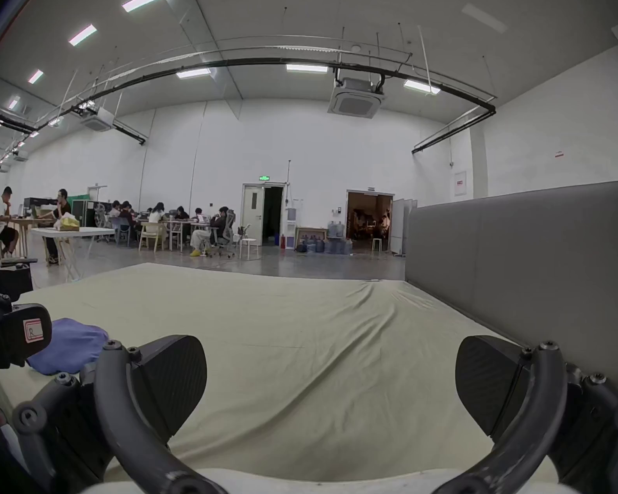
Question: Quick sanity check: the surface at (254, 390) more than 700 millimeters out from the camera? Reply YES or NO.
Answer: NO

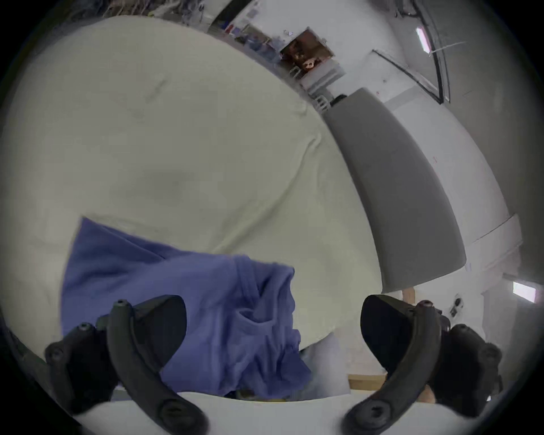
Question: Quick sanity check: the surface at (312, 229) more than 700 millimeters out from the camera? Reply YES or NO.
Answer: NO

